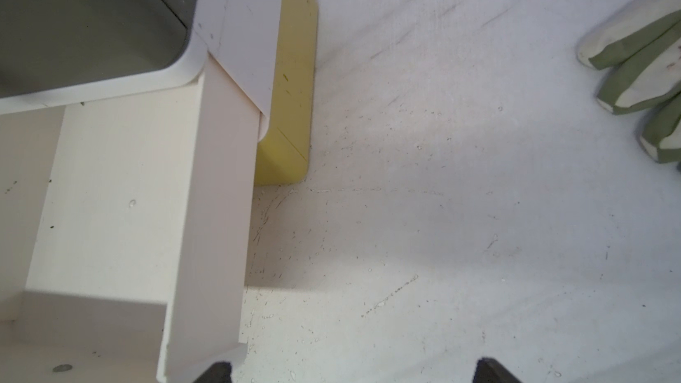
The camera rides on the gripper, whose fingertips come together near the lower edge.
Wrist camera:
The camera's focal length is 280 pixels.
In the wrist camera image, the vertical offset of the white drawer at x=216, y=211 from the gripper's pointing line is 0.025 m up.
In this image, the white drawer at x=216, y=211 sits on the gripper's left.
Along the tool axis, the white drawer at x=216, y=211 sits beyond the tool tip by 0.068 m.
